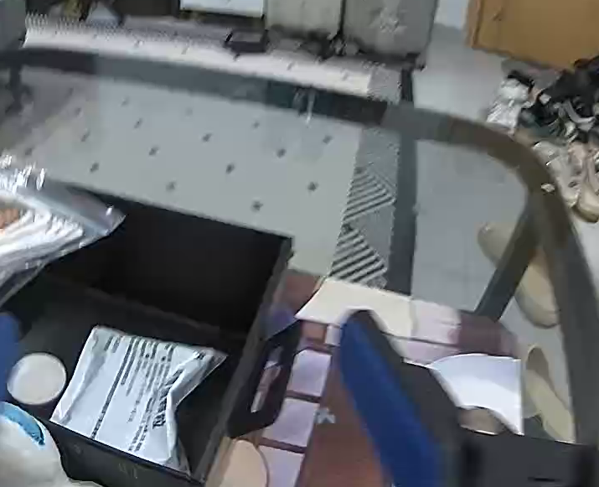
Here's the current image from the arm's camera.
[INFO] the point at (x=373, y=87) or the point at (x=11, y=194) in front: the point at (x=11, y=194)
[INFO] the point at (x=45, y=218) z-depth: 20.6 cm
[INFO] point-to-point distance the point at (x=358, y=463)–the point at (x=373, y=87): 157.9 cm
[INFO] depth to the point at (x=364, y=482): 21.6 cm
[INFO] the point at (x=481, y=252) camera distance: 37.0 cm
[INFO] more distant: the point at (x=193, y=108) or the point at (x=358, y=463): the point at (x=193, y=108)
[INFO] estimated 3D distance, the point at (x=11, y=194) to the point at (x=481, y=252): 31.5 cm
